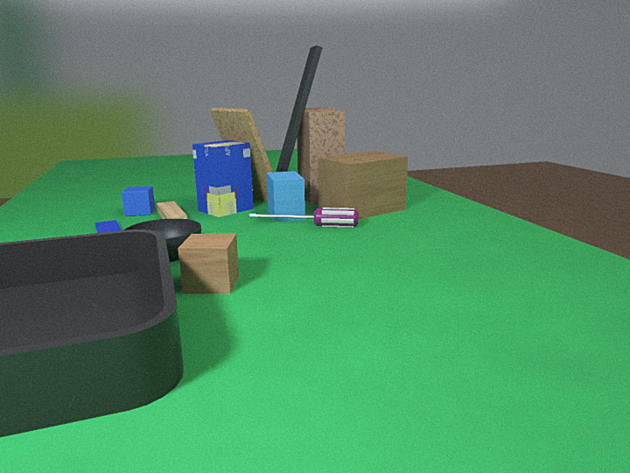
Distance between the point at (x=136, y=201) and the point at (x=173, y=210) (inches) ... 2
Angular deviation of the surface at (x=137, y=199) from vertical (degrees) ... 0
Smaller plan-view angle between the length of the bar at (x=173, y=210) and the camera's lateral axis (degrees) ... 64
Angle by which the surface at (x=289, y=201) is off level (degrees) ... 90
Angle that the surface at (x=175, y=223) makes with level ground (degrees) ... 82
